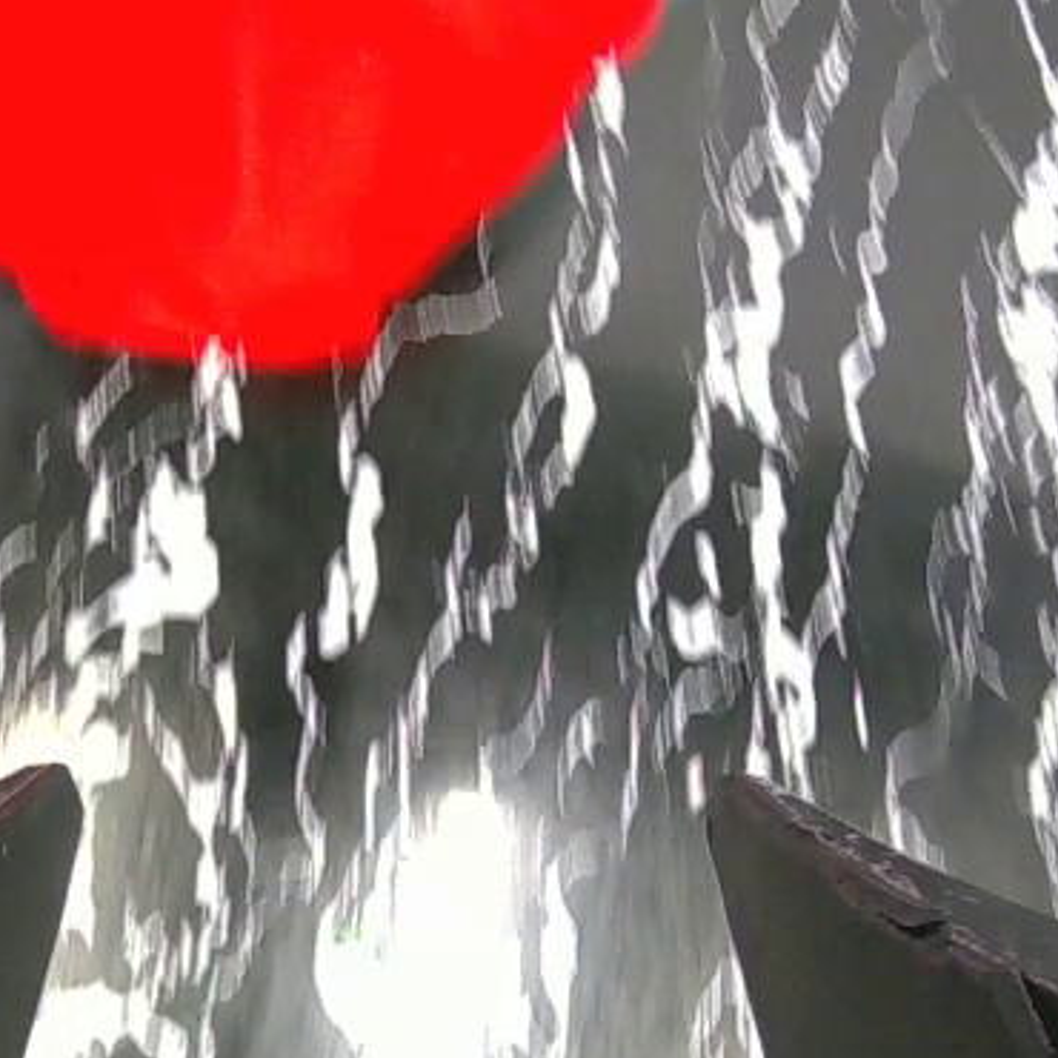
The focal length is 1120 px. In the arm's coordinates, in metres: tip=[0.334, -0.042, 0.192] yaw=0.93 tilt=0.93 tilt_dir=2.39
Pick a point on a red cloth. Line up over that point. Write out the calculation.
Red cloth: at (241, 155)
Going straight down, the gripper lands at: (311, 766)
Error right in the picture: about -0.023 m
Error up in the picture: about 0.140 m
Picture right, in the arm's axes = (cos(yaw), sin(yaw)) = (cos(0.93), sin(0.93)) = (0.598, 0.802)
Picture up, in the arm's axes = (-sin(yaw), cos(yaw)) = (-0.802, 0.598)
Move = error right * picture right + error up * picture up = -0.023 * (0.598, 0.802) + 0.140 * (-0.802, 0.598) = (-0.126, 0.065) m
Target = tip + move = (0.334, -0.042) + (-0.126, 0.065) = (0.208, 0.023) m
Length of the move = sqrt((-0.126)^2 + 0.065^2) = 0.142 m
Lined up before moving (within 0.02 m)? 0.142 >= 0.02, so no
